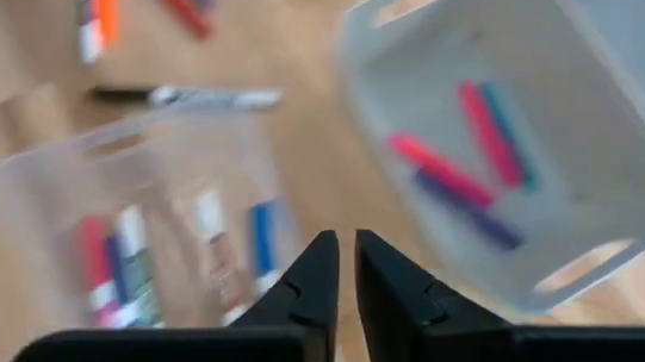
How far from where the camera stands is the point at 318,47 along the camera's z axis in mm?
299

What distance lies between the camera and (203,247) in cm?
26.0

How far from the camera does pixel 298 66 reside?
0.29 meters

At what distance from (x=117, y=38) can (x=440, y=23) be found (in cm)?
24.2

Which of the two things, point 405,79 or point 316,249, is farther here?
point 405,79

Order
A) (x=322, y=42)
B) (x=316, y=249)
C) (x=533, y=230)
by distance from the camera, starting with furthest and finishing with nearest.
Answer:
(x=322, y=42) → (x=533, y=230) → (x=316, y=249)

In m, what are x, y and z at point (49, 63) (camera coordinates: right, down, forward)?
(-0.203, -0.087, 0.278)

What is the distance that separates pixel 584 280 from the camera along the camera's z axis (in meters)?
0.21

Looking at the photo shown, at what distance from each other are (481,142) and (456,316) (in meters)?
0.25

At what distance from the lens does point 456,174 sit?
0.28m

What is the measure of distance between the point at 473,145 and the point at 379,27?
11.3 centimetres

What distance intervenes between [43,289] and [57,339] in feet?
0.89

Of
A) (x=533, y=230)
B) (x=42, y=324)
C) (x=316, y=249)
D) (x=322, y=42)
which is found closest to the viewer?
(x=316, y=249)

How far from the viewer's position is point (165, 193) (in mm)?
266

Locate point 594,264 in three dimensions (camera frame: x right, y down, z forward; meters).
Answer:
(0.161, 0.050, 0.231)

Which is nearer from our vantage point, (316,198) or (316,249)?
(316,249)

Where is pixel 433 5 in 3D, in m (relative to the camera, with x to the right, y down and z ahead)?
(0.074, -0.118, 0.259)

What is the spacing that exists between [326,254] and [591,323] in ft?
0.91

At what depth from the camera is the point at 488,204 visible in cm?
28.1

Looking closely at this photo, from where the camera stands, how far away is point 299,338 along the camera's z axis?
3.4cm

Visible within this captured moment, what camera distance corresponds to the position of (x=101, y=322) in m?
0.23

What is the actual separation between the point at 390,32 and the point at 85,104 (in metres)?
0.22
